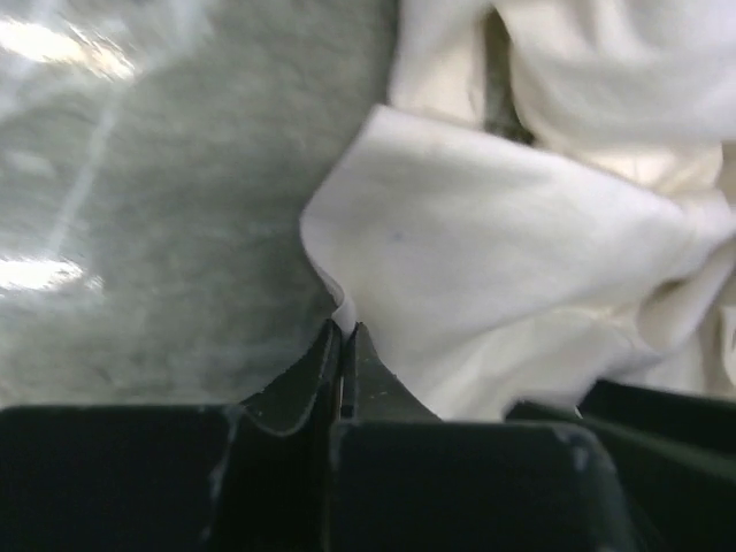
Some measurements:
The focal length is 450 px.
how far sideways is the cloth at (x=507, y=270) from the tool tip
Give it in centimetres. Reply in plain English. The lateral move that lines the hand up with the cloth at (x=507, y=270) is 5.5cm to the right.
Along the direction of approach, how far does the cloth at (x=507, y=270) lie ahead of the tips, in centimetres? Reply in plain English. The along-axis distance from the fingertips to the cloth at (x=507, y=270) works out to 2.1cm.
